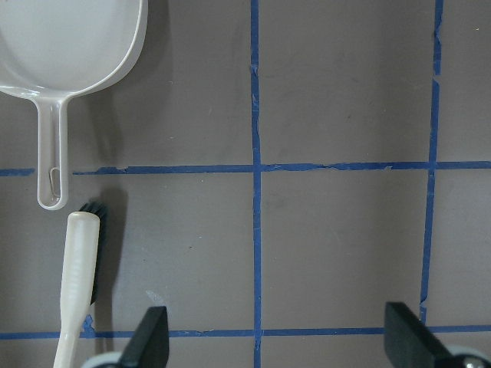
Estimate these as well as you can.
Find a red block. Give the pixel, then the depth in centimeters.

There isn't a red block in this view.

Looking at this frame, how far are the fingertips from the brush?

37.2 cm

